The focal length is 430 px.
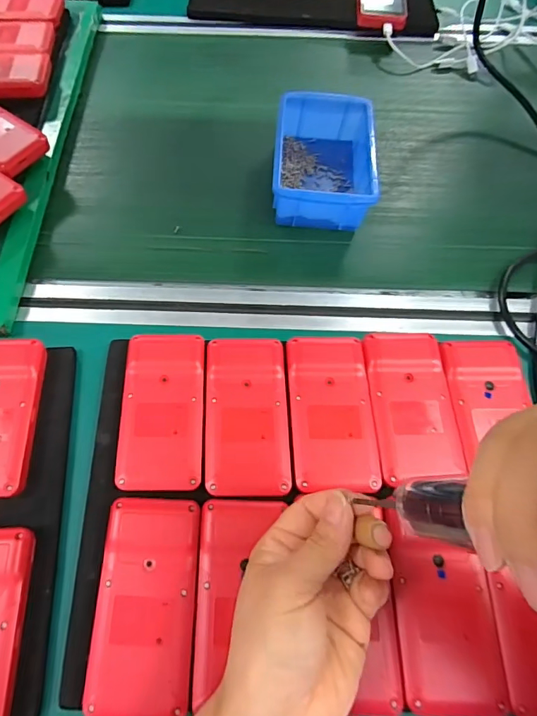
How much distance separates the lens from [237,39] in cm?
59.3

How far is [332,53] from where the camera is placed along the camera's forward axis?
0.583m

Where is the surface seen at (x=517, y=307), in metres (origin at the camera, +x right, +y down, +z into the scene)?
(0.239, -0.051, 0.441)

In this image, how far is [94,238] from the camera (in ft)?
1.399

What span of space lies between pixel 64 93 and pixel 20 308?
28.7 cm

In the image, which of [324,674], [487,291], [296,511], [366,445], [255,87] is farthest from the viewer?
[255,87]

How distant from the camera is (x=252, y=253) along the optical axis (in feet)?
1.414

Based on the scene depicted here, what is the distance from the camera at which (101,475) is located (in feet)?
1.055

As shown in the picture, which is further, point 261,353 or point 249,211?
point 249,211

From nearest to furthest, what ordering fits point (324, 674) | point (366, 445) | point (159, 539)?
point (324, 674) → point (159, 539) → point (366, 445)

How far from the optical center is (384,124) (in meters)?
0.550

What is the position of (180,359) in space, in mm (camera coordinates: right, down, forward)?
(-72, 0, 346)

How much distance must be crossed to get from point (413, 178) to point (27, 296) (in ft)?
1.428

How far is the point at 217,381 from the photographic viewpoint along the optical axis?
34.4cm

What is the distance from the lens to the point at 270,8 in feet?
2.013

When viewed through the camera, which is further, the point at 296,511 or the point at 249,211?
the point at 249,211

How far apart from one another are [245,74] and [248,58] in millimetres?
30

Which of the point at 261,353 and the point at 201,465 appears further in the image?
the point at 261,353

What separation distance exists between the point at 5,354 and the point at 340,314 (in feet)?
0.943

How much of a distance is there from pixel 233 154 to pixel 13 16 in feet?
1.097

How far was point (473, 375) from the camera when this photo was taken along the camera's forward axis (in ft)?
1.200

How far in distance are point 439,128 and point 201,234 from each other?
0.335 m

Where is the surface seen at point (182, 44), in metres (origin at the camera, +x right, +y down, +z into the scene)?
(-0.122, -0.448, 0.577)
